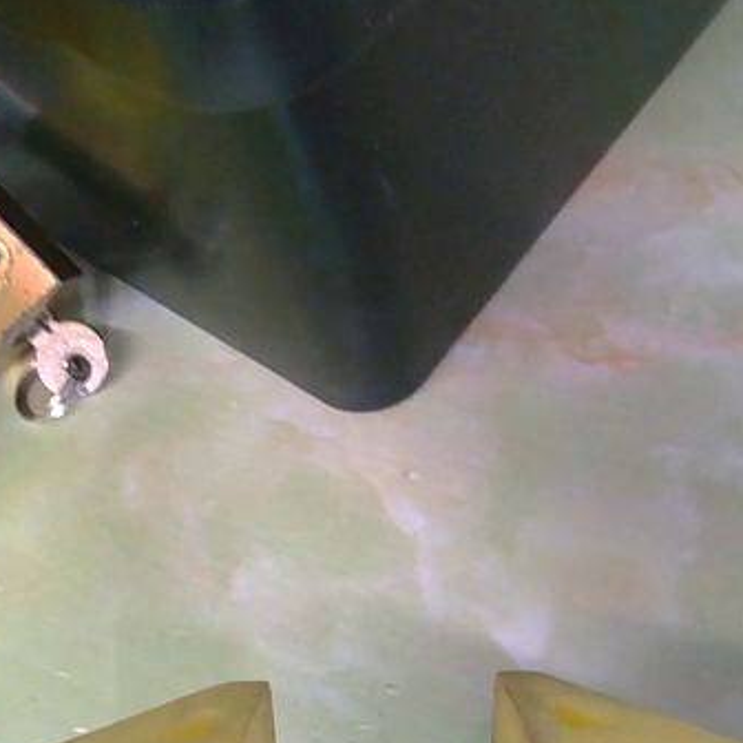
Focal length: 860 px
**Should the end effector go left or right so it's aligned with the key at x=63, y=365?**
left

**To reach the starry-night box at x=430, y=74, how far do I go left or right, up or down, forward or back?**
right: 6 mm, up: 62 mm and forward: 46 mm

**how far forward along the approach axis is the key at x=63, y=365 relative to the finger tips**
about 77 mm

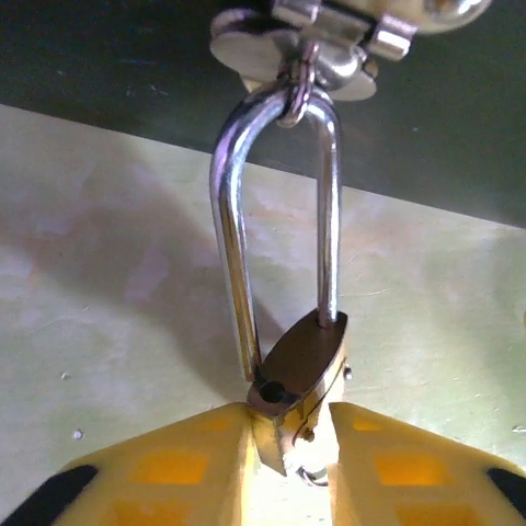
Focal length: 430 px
**To reach the hasp at x=306, y=45, how far do I go left or right, up or down, forward or back?**
right: 2 mm, up: 70 mm and back: 8 mm

